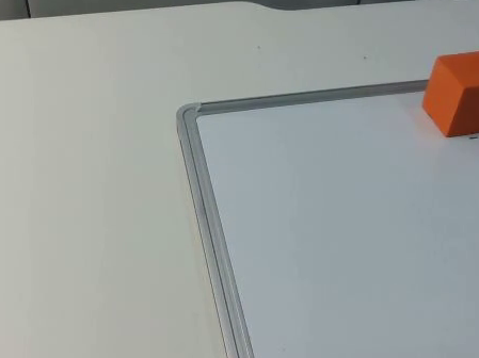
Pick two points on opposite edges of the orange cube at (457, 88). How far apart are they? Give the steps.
True size ≈ 6.7 cm
Opposite edges: (457, 54), (457, 134)
Size in pixels = 134 - 54 = 80 px
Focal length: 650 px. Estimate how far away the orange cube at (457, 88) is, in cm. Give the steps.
Distance = focal length · true size / size in pixels = 650 · 6.7 / 80 = 54.4 cm
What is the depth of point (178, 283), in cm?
48.0
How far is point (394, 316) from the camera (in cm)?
45.0
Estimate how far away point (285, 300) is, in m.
0.463
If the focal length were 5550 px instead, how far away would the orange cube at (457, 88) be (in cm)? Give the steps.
Distance = focal length · true size / size in pixels = 5550 · 6.7 / 80 = 464.8 cm
